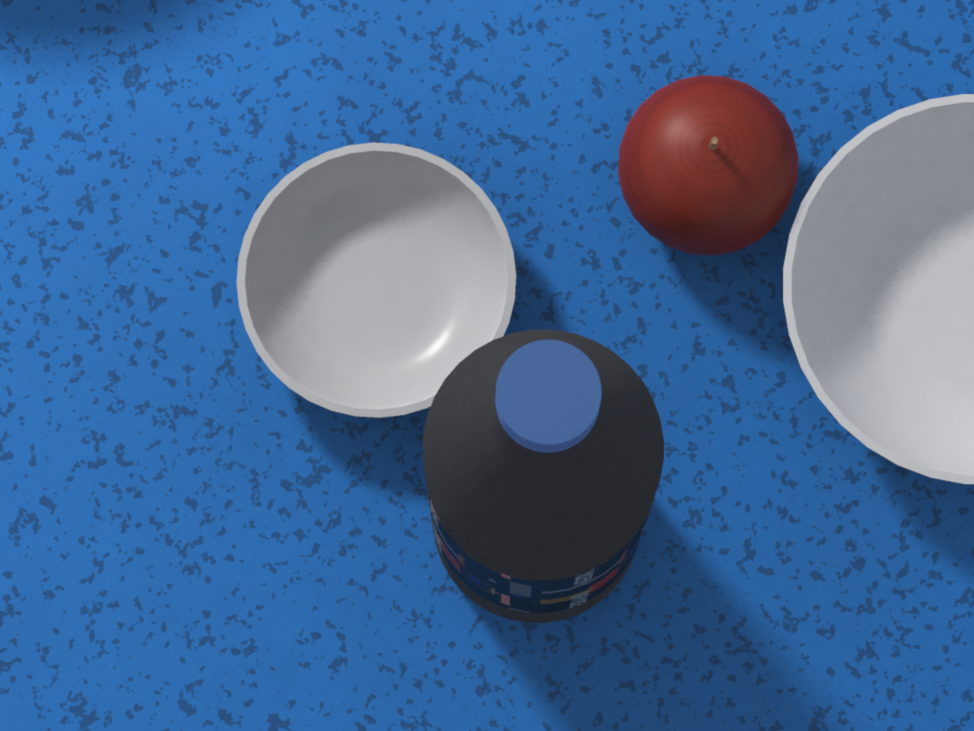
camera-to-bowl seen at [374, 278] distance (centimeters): 133
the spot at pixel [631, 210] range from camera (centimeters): 131
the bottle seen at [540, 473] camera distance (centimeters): 107
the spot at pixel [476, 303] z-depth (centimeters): 132
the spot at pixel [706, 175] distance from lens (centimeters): 128
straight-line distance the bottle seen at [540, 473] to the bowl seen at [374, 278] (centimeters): 27
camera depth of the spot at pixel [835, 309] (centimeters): 132
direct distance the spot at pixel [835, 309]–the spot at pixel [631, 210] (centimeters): 8
